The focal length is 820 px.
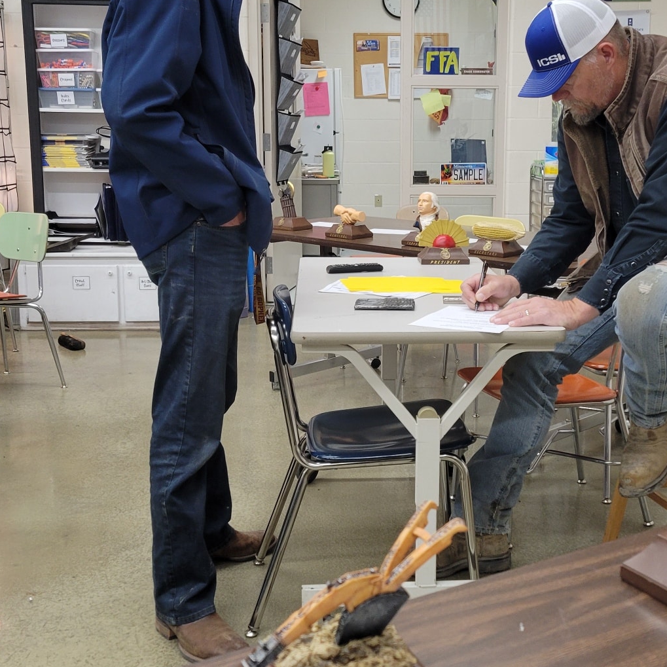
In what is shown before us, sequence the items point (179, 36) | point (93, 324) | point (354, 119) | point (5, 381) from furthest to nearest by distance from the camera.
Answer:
point (354, 119)
point (93, 324)
point (5, 381)
point (179, 36)

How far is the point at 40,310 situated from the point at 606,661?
374cm

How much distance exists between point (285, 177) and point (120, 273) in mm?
1499

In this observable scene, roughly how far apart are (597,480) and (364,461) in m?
1.40

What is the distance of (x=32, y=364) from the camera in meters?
4.62

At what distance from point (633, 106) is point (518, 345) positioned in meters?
0.66

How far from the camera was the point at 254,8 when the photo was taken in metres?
5.45

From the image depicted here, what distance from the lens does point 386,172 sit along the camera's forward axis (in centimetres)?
753

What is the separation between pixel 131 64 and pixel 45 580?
1492mm

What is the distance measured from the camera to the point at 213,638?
198 centimetres

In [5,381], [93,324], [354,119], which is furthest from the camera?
[354,119]

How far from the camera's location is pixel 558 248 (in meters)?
2.31

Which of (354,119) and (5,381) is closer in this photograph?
(5,381)

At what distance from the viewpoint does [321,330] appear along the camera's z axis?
5.93 ft

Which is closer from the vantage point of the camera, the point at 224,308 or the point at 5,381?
the point at 224,308

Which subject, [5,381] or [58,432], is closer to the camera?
[58,432]

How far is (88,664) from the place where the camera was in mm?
2032

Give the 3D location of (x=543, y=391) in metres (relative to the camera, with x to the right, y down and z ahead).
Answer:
(0.56, 0.15, 2.16)

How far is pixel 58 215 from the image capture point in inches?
227

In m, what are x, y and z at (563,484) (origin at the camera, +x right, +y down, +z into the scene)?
(0.83, 0.54, 2.96)

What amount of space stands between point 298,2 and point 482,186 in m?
2.05

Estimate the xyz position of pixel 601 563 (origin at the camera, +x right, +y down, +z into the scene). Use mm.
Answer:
(347, 297, 1063)

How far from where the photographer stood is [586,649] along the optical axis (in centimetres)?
88
